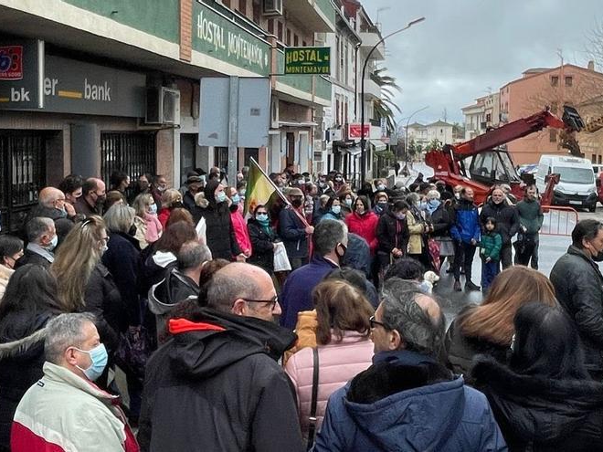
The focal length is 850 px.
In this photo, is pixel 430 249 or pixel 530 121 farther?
pixel 530 121

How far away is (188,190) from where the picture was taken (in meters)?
10.2

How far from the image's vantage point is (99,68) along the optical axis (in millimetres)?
12475

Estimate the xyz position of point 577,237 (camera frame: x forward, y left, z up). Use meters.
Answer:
(5.98, -1.92, -0.08)

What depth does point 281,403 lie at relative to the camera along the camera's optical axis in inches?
112

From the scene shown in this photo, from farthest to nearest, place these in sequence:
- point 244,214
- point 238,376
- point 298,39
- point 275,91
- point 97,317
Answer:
point 298,39
point 275,91
point 244,214
point 97,317
point 238,376

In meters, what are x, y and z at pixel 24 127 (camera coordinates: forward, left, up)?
(10.62, 3.52, 1.26)

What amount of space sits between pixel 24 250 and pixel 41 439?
2.93m

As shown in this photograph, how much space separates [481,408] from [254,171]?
308 inches

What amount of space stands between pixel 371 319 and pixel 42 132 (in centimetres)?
929

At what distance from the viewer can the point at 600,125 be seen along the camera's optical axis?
4760cm

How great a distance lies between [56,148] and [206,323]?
970 centimetres

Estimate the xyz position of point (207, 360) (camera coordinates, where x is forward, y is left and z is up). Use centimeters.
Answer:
(286, 32, -46)

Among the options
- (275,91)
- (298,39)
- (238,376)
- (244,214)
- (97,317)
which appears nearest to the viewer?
(238,376)

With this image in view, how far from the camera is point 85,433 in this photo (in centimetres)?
309

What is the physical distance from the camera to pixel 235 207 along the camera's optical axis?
33.3ft

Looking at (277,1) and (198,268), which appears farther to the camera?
(277,1)

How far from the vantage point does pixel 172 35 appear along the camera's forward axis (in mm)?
12421

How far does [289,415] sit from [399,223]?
8.45 metres

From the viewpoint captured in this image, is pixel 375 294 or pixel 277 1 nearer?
pixel 375 294

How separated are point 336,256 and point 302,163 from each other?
95.2 feet

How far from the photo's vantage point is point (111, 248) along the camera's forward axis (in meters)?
6.45

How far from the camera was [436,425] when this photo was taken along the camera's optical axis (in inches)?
106
